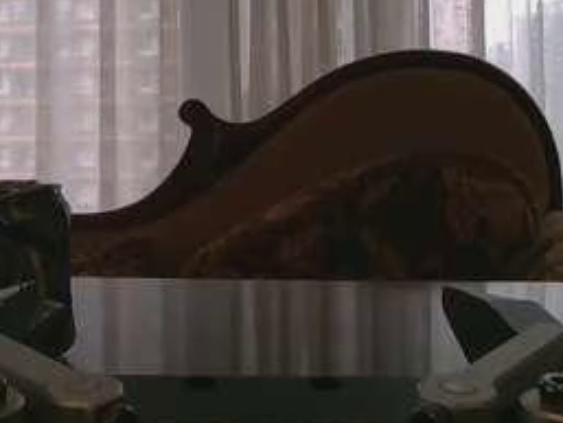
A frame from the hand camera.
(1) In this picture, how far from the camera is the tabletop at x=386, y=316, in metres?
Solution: 0.57 meters
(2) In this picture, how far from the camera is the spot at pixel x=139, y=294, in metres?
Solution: 0.64 meters
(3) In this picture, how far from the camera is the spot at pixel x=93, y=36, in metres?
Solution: 2.47 meters
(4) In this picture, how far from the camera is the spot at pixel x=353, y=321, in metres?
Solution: 0.56 meters
